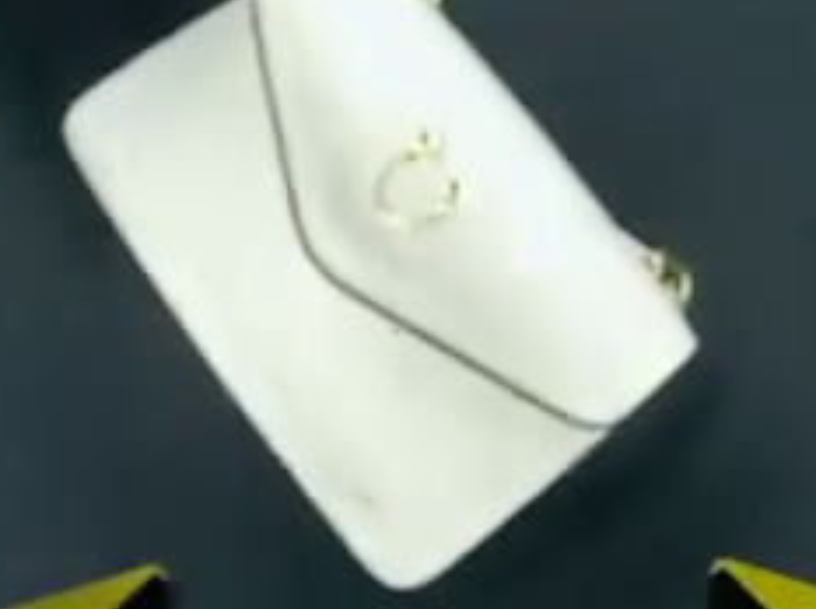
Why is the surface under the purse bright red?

The surface isn't red; it is a dark blue-grey.

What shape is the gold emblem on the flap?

An open ring

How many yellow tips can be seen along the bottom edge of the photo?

Two

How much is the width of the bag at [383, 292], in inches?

About 5.1 in

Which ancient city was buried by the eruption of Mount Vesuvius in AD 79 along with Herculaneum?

Pompeii

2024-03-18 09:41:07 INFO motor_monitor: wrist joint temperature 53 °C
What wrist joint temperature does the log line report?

53 °C

